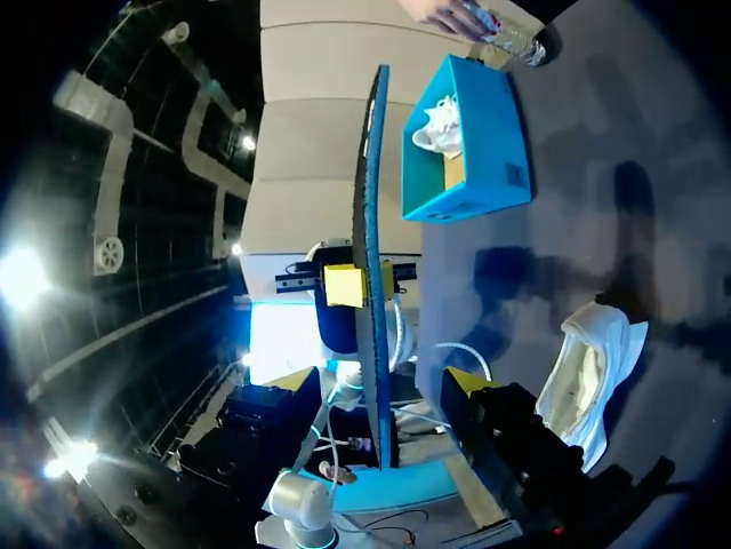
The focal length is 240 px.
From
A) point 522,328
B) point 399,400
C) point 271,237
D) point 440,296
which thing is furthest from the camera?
point 399,400

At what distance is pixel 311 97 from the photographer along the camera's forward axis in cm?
165.8

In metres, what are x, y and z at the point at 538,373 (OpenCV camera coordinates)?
(0.264, 0.155, 0.321)

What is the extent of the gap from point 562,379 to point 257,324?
197.6 centimetres

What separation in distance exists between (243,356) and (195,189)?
3940 mm

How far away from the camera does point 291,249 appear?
170.5cm

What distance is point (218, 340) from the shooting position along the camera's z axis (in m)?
4.458

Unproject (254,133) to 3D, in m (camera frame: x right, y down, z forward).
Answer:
(-2.744, -3.178, 3.913)

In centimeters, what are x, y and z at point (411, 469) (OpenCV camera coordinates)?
(33.1, 208.3, 205.3)

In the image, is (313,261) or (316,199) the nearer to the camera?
(313,261)

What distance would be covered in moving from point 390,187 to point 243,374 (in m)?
5.576

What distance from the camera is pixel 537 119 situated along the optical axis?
28.3cm

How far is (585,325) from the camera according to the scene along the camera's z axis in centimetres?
15.5

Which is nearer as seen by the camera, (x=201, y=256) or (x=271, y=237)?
(x=271, y=237)

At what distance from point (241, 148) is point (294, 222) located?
408.6 cm

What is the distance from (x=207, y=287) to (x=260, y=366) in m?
3.720

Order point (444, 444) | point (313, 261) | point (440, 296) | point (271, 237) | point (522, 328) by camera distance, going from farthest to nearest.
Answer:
point (271, 237)
point (444, 444)
point (440, 296)
point (522, 328)
point (313, 261)

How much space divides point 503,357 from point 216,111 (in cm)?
555.4

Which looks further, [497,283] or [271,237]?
[271,237]

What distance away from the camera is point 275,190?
1771 millimetres

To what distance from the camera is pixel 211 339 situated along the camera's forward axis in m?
4.254

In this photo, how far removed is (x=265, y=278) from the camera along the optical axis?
179.9 cm

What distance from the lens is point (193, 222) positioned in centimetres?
345.6
